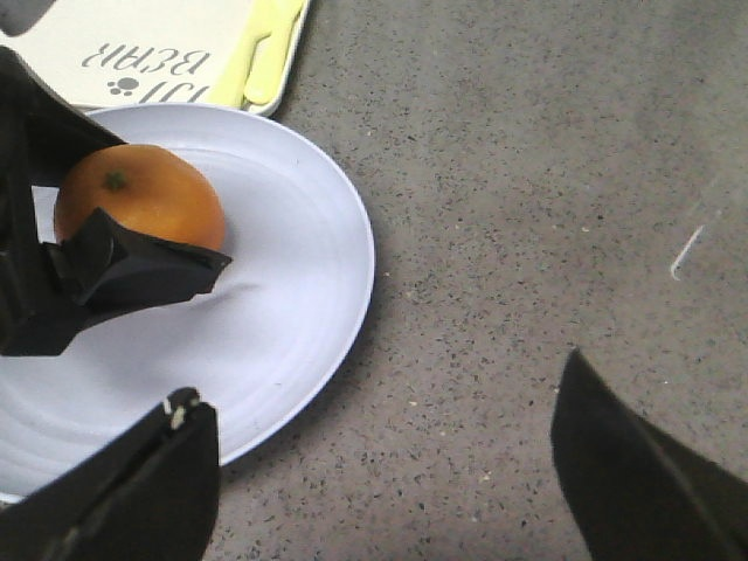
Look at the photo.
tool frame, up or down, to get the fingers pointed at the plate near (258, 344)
Down
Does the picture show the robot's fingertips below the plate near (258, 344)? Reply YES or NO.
YES
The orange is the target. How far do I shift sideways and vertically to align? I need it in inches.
Left by 4.0 in, up by 0.5 in
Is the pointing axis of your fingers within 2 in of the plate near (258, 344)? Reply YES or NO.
NO
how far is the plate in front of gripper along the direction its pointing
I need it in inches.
5.8 in
